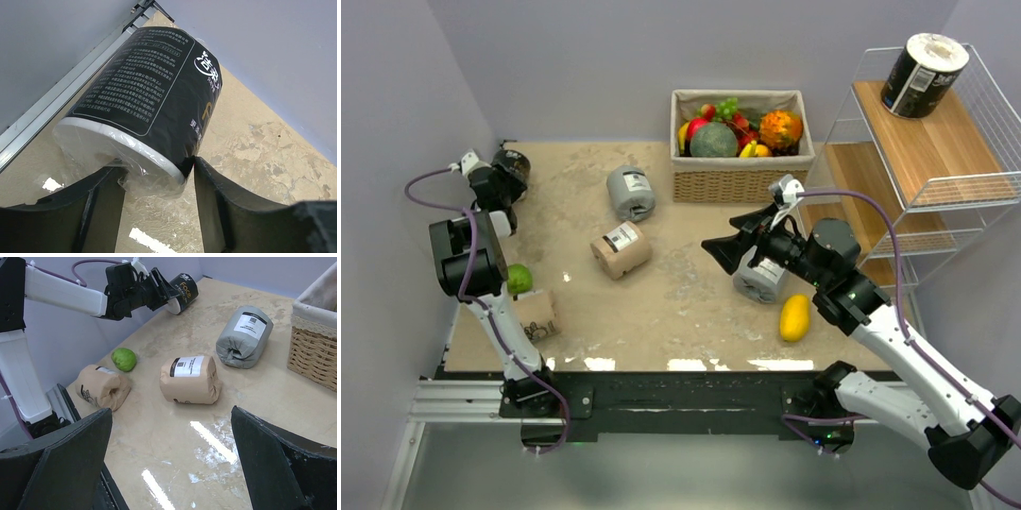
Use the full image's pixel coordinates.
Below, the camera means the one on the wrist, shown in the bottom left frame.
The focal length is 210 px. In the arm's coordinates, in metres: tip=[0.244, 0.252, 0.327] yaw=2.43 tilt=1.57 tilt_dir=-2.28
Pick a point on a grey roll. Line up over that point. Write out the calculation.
Grey roll: pixel (245, 336)
Going straight down, the gripper lands at: (229, 500)
Gap right in the picture ≈ 0.100 m
Gap up in the picture ≈ 0.293 m
Picture right, in the arm's axes = (cos(yaw), sin(yaw)) = (cos(2.43), sin(2.43)) = (-0.757, 0.653)
Picture up, in the arm's axes = (-sin(yaw), cos(yaw)) = (-0.653, -0.757)
Move = gap right × picture right + gap up × picture up = 0.100 × (-0.757, 0.653) + 0.293 × (-0.653, -0.757) = (-0.267, -0.157) m
Target = tip + move = (0.244, 0.252) + (-0.267, -0.157) = (-0.023, 0.095) m
Length of the move = √((-0.267)² + (-0.157)²) = 0.310 m
Lined up already (within 0.02 m)? 0.310 ≥ 0.02, so no
